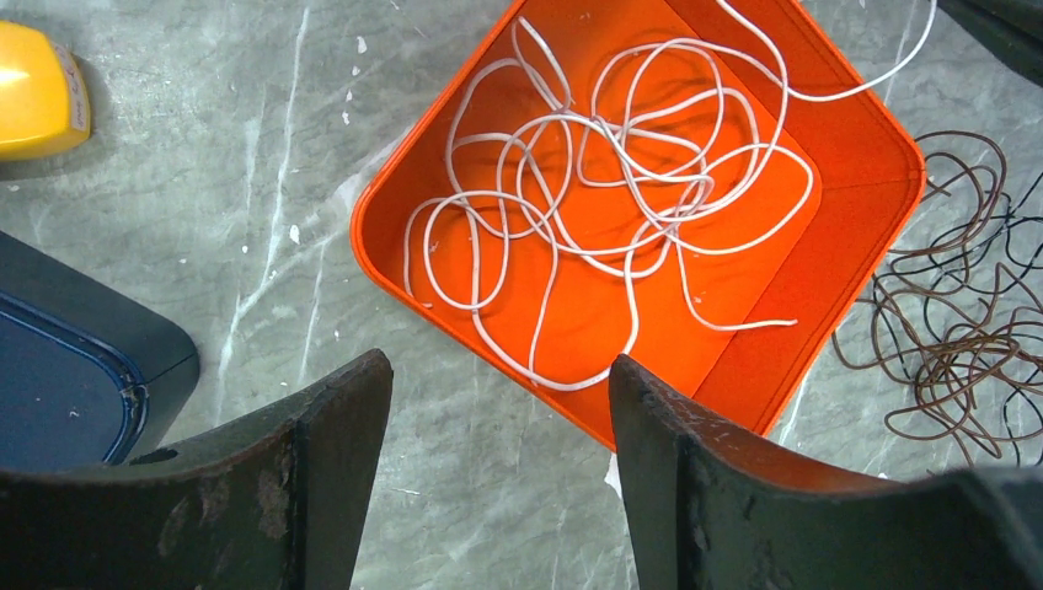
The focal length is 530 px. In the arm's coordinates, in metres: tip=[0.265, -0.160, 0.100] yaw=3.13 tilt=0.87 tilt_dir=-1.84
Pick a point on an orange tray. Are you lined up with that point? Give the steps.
Orange tray: at (795, 279)
Going straight down, the gripper lands at: (472, 343)
Error right in the picture ~ 0.171 m
Error up in the picture ~ 0.023 m
Picture right, in the arm's axes = (cos(yaw), sin(yaw)) = (cos(3.13), sin(3.13)) = (-1.000, 0.012)
Picture up, in the arm's axes = (-sin(yaw), cos(yaw)) = (-0.012, -1.000)
Move = error right * picture right + error up * picture up = 0.171 * (-1.000, 0.012) + 0.023 * (-0.012, -1.000) = (-0.171, -0.021) m
Target = tip + move = (0.265, -0.160) + (-0.171, -0.021) = (0.094, -0.181) m
Distance to move = sqrt((-0.171)**2 + (-0.021)**2) = 0.172 m
Lined up (within 0.02 m)? 0.172 >= 0.02, so no
